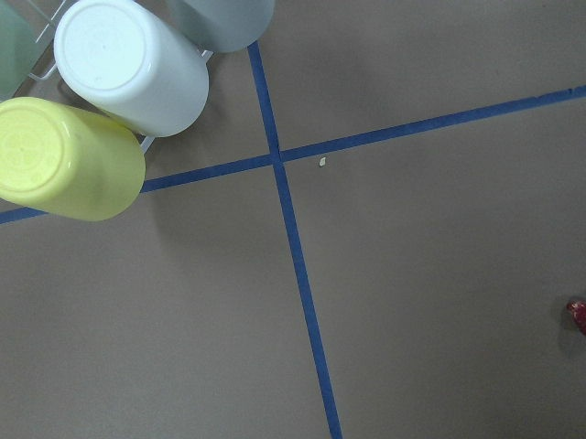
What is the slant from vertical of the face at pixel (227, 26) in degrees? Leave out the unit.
6
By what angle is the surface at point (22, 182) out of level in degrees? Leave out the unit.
4
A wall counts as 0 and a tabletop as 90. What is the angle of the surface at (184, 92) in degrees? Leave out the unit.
5
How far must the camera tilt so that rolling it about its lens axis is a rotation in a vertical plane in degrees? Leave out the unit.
89
